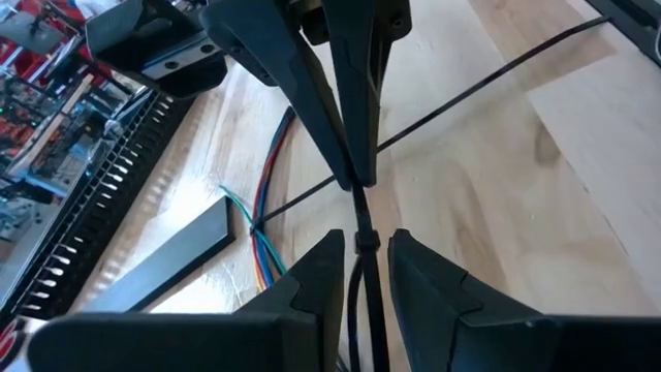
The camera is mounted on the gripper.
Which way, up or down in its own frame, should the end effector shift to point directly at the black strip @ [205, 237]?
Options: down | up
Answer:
down
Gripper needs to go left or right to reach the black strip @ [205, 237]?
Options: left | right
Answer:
left
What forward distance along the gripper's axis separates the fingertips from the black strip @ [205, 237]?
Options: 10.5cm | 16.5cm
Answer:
16.5cm
